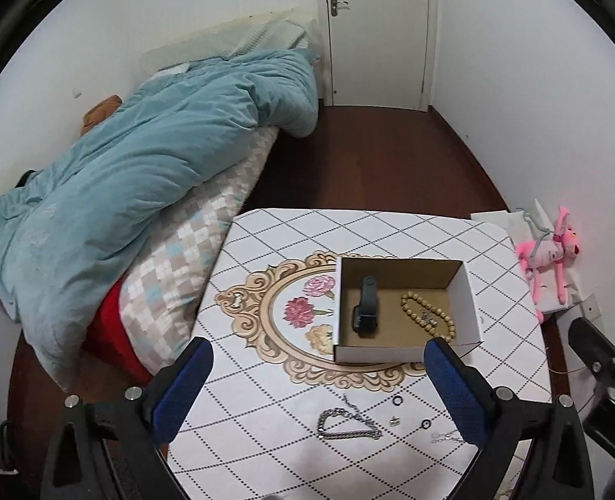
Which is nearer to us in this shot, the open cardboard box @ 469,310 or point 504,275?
the open cardboard box @ 469,310
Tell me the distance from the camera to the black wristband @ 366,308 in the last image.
about 301 mm
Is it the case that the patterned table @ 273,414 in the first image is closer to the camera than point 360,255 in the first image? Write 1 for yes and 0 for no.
1
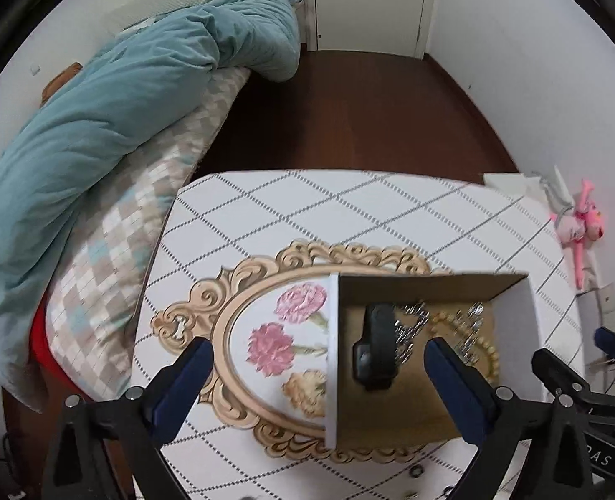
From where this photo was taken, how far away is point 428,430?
about 144 mm
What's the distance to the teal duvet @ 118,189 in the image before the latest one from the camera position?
about 334 mm
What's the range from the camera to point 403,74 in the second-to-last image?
about 1675 mm
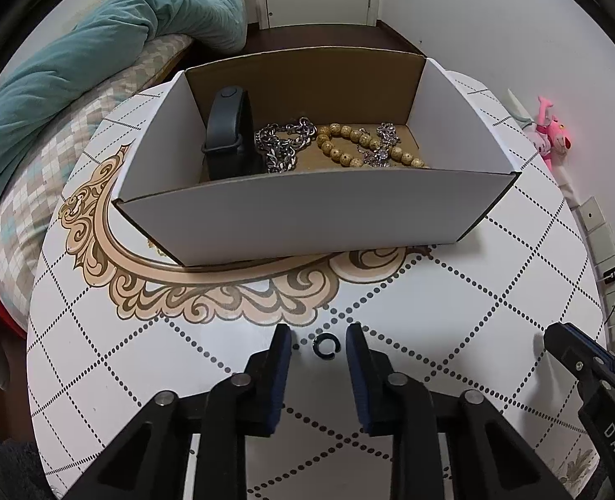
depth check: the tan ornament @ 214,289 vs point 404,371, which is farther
the tan ornament @ 214,289
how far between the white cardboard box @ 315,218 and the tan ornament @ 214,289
about 73 mm
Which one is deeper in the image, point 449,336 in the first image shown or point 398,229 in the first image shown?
point 398,229 in the first image shown
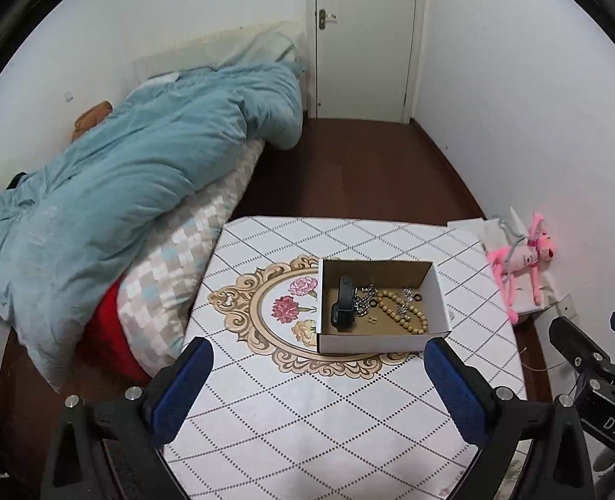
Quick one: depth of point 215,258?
about 473 mm
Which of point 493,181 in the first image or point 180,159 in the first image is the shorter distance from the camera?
point 180,159 in the first image
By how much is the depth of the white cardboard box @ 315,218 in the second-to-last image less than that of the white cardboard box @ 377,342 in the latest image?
197 mm
